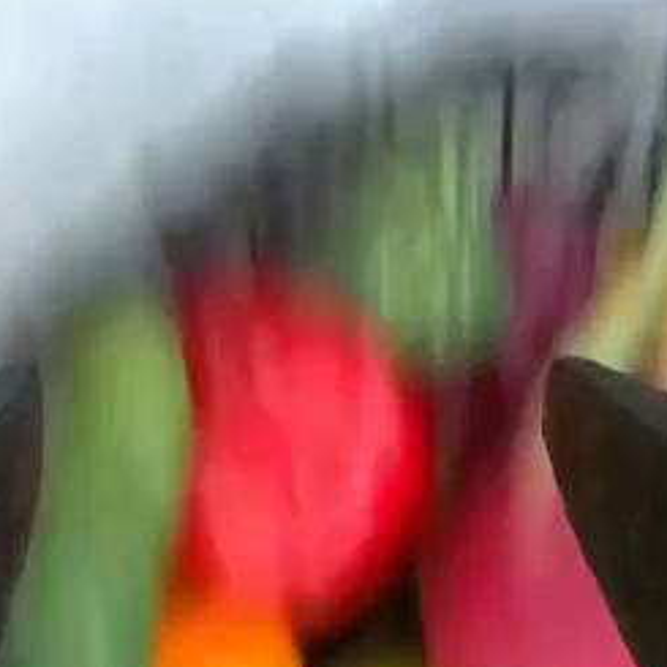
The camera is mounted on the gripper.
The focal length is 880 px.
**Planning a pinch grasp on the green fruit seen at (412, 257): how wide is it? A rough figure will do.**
40 mm.

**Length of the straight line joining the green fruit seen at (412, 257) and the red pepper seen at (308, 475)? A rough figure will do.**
54 mm.

